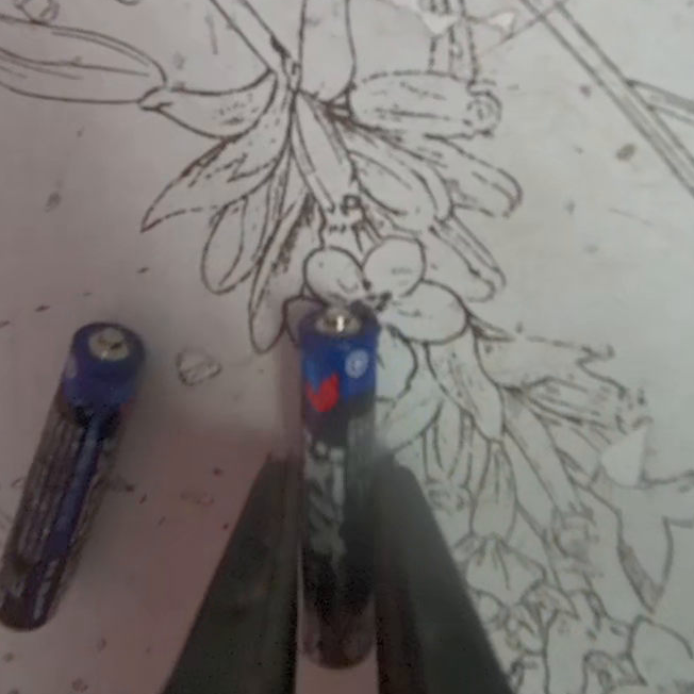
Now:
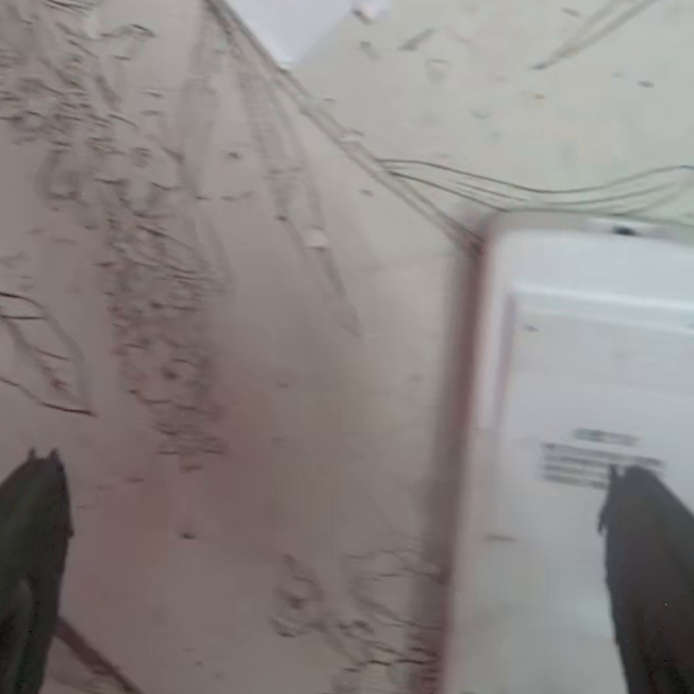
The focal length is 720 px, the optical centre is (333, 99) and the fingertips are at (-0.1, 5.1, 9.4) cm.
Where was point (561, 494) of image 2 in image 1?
out of view
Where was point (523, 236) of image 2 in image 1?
out of view
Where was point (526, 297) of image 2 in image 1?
out of view
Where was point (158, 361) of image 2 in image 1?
out of view
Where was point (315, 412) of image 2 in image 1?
out of view
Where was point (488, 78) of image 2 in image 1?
out of view
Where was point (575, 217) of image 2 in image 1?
out of view
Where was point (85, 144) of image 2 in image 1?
[578, 659]
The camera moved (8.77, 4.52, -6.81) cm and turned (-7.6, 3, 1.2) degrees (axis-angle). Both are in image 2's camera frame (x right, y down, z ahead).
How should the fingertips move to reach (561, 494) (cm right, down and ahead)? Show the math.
In image 1: out of view, so can't triangulate
Depth by eye ≈ 15.8 cm
Right of the camera ≈ 5.0 cm
Down from the camera ≈ 8.1 cm
Offset = (right, down, depth) - fingertips = (5.0, 8.1, 15.8) - (-0.1, 5.1, 9.4) = (5.1, 3.0, 6.4) cm
Between the fingers? no
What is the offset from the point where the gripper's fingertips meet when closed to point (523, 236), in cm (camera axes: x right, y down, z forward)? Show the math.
In image 1: out of view, so can't triangulate
Depth by eye ≈ 14.7 cm
Right of the camera ≈ 3.9 cm
Down from the camera ≈ 2.6 cm
Offset = (right, down, depth) - fingertips = (3.9, 2.6, 14.7) - (-0.1, 5.1, 9.4) = (4.0, -2.5, 5.3) cm
Between the fingers? no
